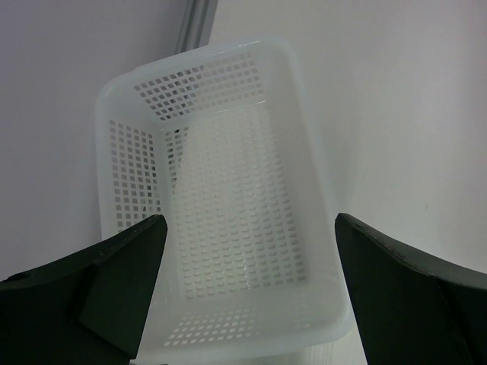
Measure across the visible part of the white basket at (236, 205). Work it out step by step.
Physical size ≈ 26.6 cm
Edges: (101, 222), (331, 186)
Size in pixels = √((331 − 101)² + (222 − 186)²) = 233 px
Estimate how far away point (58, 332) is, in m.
0.069
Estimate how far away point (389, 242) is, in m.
0.101
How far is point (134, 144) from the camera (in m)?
0.419
